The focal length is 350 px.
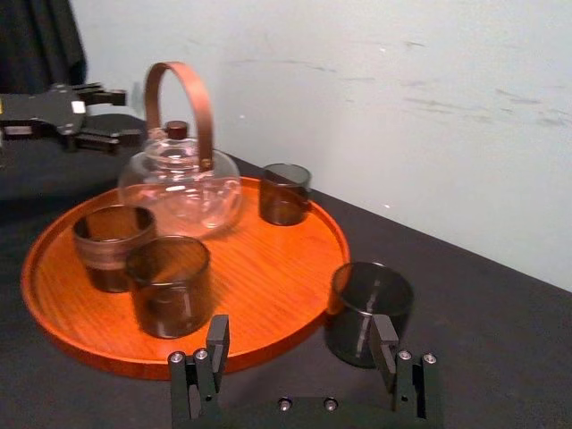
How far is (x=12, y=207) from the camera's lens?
1.465 ft

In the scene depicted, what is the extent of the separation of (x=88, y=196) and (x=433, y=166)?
1.520 ft

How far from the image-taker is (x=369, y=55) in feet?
1.430

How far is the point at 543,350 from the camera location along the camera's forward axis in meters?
0.302

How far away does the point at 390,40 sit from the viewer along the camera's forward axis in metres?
0.415

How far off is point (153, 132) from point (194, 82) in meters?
0.115

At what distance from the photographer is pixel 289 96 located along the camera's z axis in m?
0.533

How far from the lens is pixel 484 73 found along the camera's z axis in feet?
1.202

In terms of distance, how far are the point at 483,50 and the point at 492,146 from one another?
0.326ft

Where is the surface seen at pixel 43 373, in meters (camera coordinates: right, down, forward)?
(-0.178, 0.111, 0.253)

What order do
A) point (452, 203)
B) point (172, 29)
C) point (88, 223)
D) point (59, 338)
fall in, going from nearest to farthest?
point (59, 338) < point (88, 223) < point (452, 203) < point (172, 29)

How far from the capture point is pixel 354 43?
0.443 metres

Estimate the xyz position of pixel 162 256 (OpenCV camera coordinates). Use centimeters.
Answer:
(-11.4, 3.3, 31.7)

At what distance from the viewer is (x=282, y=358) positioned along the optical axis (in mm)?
280

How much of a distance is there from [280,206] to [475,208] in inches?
9.22

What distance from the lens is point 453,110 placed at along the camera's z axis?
39.7 cm

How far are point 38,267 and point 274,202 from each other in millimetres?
256

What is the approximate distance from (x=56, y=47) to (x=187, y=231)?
762 millimetres

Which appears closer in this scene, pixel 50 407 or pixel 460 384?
pixel 50 407

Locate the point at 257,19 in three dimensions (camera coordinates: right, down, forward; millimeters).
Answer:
(-45, -299, 520)

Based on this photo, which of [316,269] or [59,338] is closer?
[59,338]

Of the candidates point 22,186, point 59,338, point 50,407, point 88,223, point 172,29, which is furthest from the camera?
point 172,29
